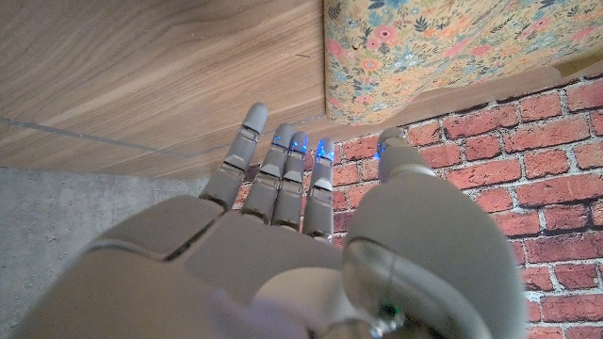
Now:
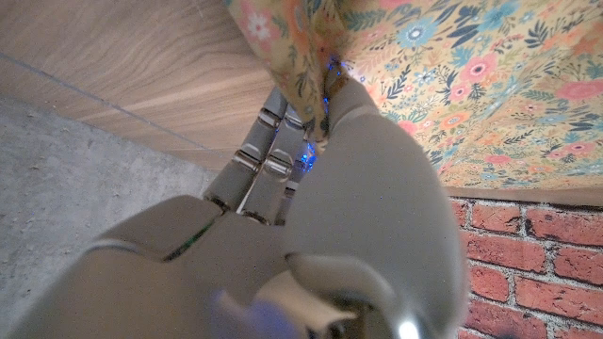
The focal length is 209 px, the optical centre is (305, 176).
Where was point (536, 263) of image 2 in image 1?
[455, 157]
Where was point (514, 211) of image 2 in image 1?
[435, 125]
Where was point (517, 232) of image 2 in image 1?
[440, 139]
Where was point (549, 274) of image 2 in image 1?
[464, 162]
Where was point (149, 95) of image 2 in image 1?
[86, 96]
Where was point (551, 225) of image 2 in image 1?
[459, 127]
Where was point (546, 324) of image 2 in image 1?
[469, 196]
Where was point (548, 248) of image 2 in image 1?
[460, 144]
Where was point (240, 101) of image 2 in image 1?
[205, 77]
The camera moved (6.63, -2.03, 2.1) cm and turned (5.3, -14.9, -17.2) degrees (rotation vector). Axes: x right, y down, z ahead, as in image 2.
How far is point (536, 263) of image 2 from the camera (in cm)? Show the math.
Match in image 1: (455, 157)
Lens distortion: small, but non-square pixels can throw off triangulation
Depth ≈ 45.1 cm
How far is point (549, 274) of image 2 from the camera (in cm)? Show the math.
Match in image 1: (464, 162)
Lens distortion: small, but non-square pixels can throw off triangulation
Depth ≈ 43.9 cm
